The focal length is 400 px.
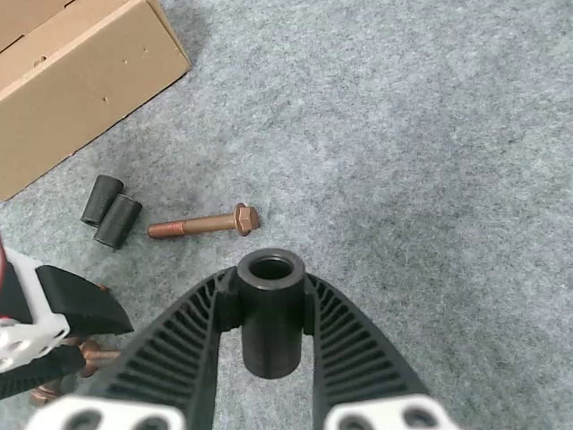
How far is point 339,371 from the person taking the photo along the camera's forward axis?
0.089m

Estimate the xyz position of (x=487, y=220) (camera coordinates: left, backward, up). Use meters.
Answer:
(-0.105, -0.222, -0.003)

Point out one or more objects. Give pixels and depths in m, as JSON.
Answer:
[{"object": "black sleeve", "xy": [270, 313], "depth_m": 0.117}, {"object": "bolt", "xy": [206, 223], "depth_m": 0.254}]

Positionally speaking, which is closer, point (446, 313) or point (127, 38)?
point (446, 313)

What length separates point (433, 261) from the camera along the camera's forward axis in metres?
0.220

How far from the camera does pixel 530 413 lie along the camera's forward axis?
183 mm

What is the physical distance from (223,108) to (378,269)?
0.546ft

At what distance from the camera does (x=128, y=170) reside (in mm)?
302

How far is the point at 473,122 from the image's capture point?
247 millimetres

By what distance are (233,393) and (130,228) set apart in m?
0.129

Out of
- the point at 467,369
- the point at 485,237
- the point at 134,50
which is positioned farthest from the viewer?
the point at 134,50

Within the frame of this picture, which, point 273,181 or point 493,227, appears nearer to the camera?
point 493,227

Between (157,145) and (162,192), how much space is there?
42 mm

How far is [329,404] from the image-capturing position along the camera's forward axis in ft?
0.265

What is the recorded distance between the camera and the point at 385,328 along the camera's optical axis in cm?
21.3

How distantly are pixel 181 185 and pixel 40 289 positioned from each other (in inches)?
5.03

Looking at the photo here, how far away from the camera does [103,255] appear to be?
27.6 cm

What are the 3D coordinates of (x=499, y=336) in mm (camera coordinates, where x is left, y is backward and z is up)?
(-100, -198, -59)
